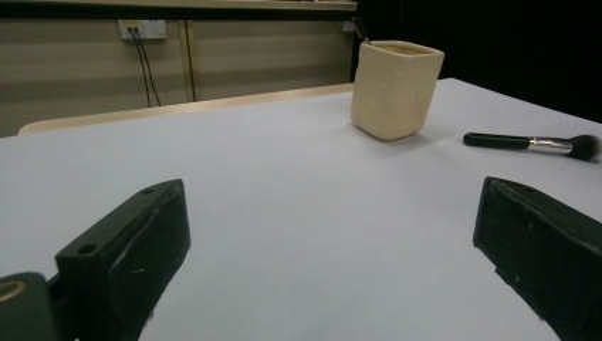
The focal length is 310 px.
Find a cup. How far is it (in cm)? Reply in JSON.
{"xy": [399, 64], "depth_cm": 34.2}
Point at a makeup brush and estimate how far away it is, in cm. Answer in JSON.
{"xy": [579, 147], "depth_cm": 38.2}
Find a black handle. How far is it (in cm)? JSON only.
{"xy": [477, 139], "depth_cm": 39.9}
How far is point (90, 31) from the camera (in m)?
1.167
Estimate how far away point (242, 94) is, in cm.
164.8
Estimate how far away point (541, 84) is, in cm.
91.5
